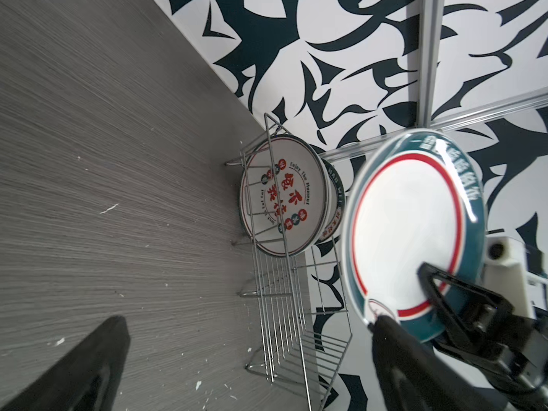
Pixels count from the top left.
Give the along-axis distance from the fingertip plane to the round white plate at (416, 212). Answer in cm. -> Something like 16.9 cm.
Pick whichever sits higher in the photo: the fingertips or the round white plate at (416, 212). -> In the photo, the round white plate at (416, 212) appears higher than the fingertips.
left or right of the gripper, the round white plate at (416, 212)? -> Pretty sure it's right.
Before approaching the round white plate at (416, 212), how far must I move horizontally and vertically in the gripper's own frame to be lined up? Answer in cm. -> Move the gripper 18.5 cm right and 5.9 cm down.
